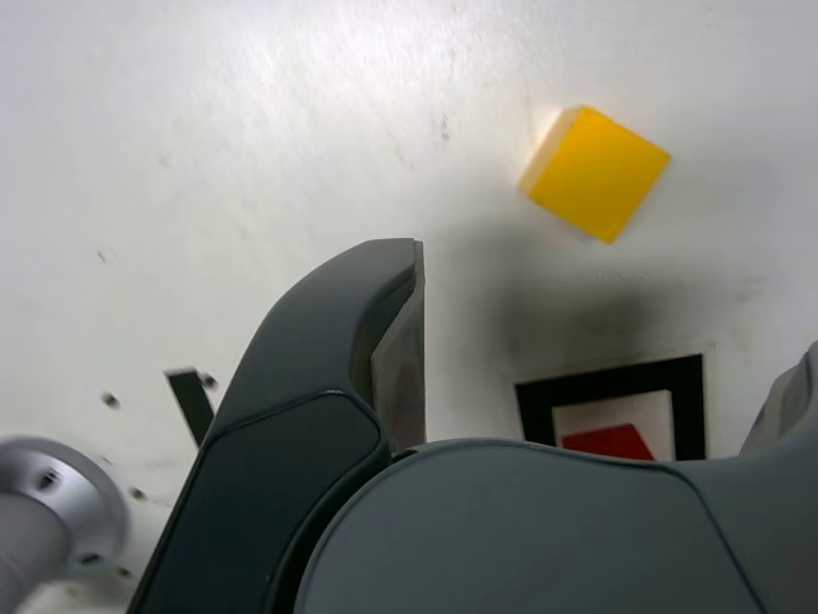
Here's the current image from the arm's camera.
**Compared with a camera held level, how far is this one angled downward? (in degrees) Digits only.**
70

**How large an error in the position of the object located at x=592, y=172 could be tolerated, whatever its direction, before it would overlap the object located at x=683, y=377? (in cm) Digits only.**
8.1

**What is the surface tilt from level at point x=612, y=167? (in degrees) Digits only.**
3

